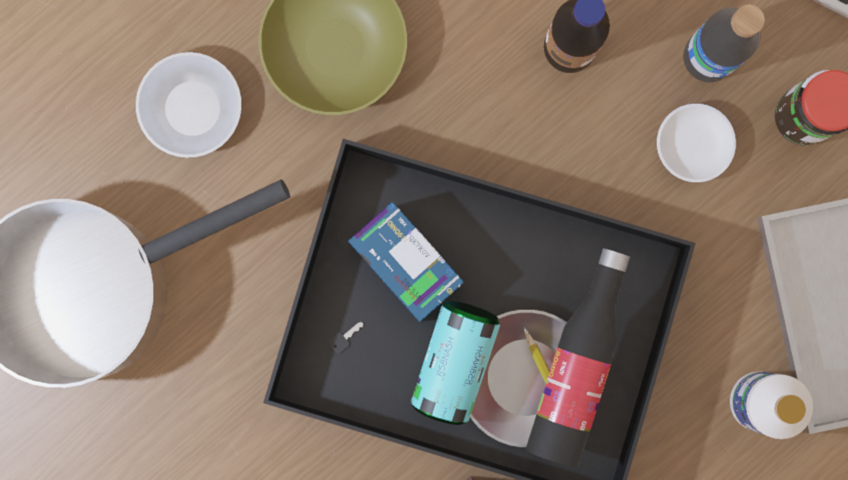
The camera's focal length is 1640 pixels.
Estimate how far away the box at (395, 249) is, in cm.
177.8
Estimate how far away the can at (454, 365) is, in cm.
176.3
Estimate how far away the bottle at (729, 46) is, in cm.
172.9
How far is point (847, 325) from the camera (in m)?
1.849
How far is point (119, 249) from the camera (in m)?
1.853
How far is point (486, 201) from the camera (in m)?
1.856
